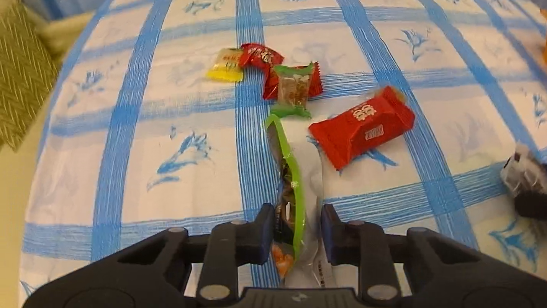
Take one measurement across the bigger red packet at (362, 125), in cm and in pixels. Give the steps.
Real span ≈ 3.1 cm
Endpoints: (352, 107), (375, 147)
Apparent span = √((375 − 352)² + (147 − 107)²) = 46 px
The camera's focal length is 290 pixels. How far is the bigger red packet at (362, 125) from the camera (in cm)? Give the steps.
Distance = focal length × real span / apparent span = 290 × 3.1 / 46 = 19.5 cm
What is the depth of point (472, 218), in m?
0.168
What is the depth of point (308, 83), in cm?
20.2
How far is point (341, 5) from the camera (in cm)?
30.9
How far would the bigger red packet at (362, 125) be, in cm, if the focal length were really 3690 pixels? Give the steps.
Distance = focal length × real span / apparent span = 3690 × 3.1 / 46 = 248.7 cm
